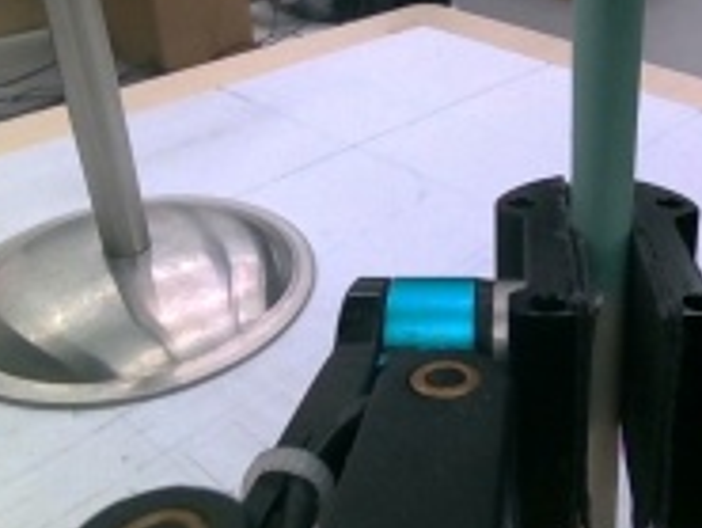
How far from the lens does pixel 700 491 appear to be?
0.08m

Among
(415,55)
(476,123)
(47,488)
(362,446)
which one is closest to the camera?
(362,446)

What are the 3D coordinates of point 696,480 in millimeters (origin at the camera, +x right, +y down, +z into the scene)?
(33, 21, 76)

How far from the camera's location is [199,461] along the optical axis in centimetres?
28.8

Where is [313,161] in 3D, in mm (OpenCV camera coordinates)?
(-19, -57, 467)

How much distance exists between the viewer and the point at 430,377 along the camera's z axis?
72mm

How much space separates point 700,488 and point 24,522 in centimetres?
24.2

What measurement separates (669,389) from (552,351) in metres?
0.01

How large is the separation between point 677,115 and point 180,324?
1.110 feet

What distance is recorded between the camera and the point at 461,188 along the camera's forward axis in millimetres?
434

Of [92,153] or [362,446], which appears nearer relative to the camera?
[362,446]

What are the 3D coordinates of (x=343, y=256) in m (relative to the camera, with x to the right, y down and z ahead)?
(-0.002, -0.004, 0.384)

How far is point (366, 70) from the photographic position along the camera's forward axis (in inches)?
23.02

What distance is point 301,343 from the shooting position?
0.34 m

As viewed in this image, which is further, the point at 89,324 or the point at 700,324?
the point at 89,324

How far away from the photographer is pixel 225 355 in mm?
327

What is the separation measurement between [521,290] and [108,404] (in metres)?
0.26

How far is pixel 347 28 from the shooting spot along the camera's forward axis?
0.67m

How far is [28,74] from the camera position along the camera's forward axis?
7.999 feet

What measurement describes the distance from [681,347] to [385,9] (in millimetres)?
2590

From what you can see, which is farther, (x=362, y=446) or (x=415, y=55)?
(x=415, y=55)

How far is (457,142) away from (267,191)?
11.7cm

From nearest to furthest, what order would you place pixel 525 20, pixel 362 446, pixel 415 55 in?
pixel 362 446 → pixel 415 55 → pixel 525 20
